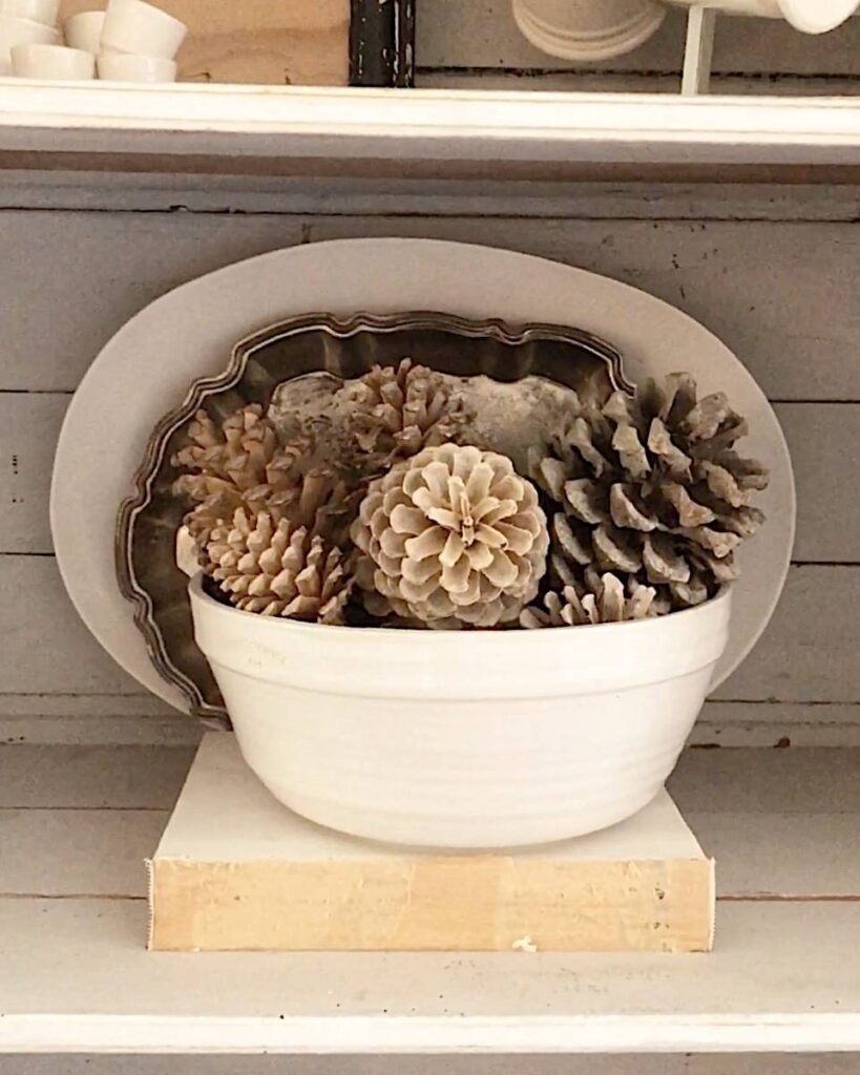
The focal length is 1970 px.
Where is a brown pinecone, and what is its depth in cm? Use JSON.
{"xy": [652, 490], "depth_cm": 89.6}
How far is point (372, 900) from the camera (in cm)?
89.2
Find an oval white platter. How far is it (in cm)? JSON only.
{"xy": [373, 287], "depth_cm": 107.3}
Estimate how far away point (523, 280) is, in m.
1.077
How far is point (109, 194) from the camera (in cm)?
108.5
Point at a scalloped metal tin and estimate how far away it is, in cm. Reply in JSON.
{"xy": [257, 384], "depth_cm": 106.1}
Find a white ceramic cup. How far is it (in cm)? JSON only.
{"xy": [53, 62], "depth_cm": 85.1}
